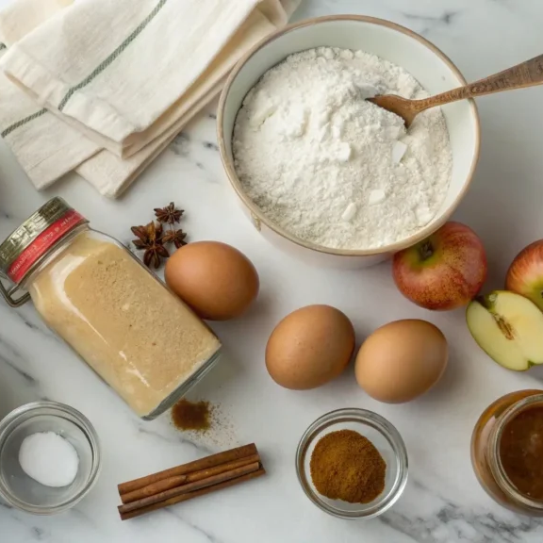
[request] Width across the white ceramic bowl @ [388, 50], please. (Unit: cm) A rough figure will do.
[reply] 16 cm
[request] Width across the glass jar of applesauce @ [106, 308], please. (Unit: cm) A rough figure will do.
[reply] 6 cm
[request] How long is the glass jar of applesauce @ [106, 308] please (cm)? A rough figure will do.
[reply] 14 cm
[request] How far does the cinnamon stick @ [189, 496] extend at its longest (cm)? A rough figure will do.
[reply] 9 cm
